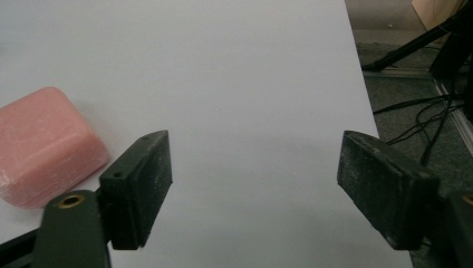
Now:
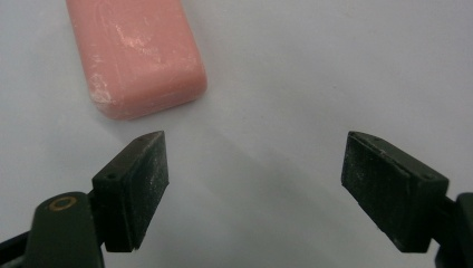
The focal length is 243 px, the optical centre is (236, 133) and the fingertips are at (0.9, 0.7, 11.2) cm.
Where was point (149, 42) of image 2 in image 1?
[43, 131]
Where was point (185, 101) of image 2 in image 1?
[90, 166]
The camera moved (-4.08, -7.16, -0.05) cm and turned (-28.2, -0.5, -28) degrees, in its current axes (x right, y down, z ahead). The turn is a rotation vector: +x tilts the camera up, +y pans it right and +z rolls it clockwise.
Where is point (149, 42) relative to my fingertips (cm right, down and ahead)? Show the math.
Match in image 1: (43, 131)
Lens distortion: small
Corrected for the turn = (43, 131) rotated by (28.2, 0.5, 28) degrees = (60, -117)
Shift in y = -117 - 42 = -159 px
Pixels from centre = -117 - 133 = -250 px
Depth = (focal length * move down - pixels from centre * move ahead) / shift = (243 * (-7.16) - (-250) * (-0.05)) / (-159) = (-1739.88 - 12.5) / (-159) = -1752.38 / (-159) = 11.0 cm
Right of the camera = (x - centre x) * depth / focal length = (149 - 236) * 11.0 / 243 = -3.9 cm
Down from the camera = (y - centre y) * depth / focal length = (42 - 133) * 11.0 / 243 = -4.1 cm
Offset = (right, down, depth) - fingertips = (-3.9, -4.1, 11.0) - (0.9, 0.7, 11.2) = (-4.8, -4.8, -0.2) cm
If I closed now, would that point be between the fingertips? no
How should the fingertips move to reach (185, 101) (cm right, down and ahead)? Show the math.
Match in image 1: (90, 166)
Lens distortion: small
Corrected for the turn = (90, 166) rotated by (28.2, 0.5, 28) degrees = (107, -38)
Shift in y = -38 - 101 = -139 px
Pixels from centre = -38 - 133 = -171 px
Depth = (focal length * move down - pixels from centre * move ahead) / shift = (243 * (-7.16) - (-171) * (-0.05)) / (-139) = (-1739.88 - 8.55) / (-139) = -1748.43 / (-139) = 12.6 cm
Right of the camera = (x - centre x) * depth / focal length = (185 - 236) * 12.6 / 243 = -2.6 cm
Down from the camera = (y - centre y) * depth / focal length = (101 - 133) * 12.6 / 243 = -1.7 cm
Offset = (right, down, depth) - fingertips = (-2.6, -1.7, 12.6) - (0.9, 0.7, 11.2) = (-3.5, -2.4, 1.4) cm
If I closed now, would that point be between the fingertips? no
